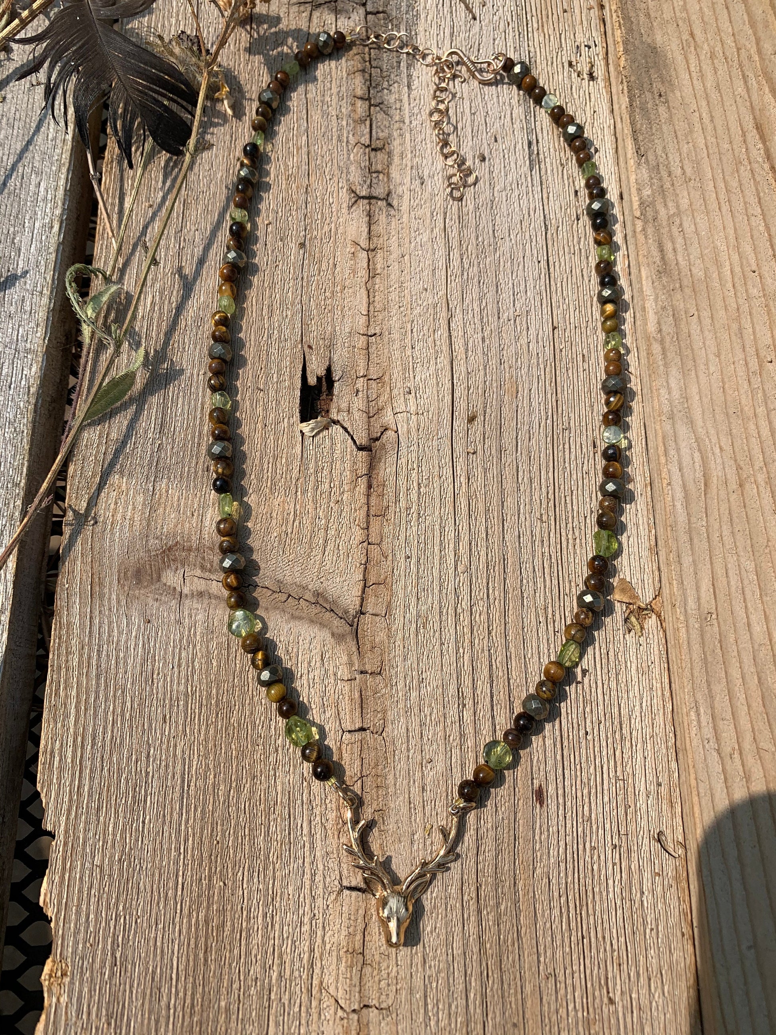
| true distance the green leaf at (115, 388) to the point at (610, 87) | 6.1in. |
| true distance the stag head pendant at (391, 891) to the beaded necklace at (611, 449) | 4.5in. |
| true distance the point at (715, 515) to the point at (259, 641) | 4.3in. |
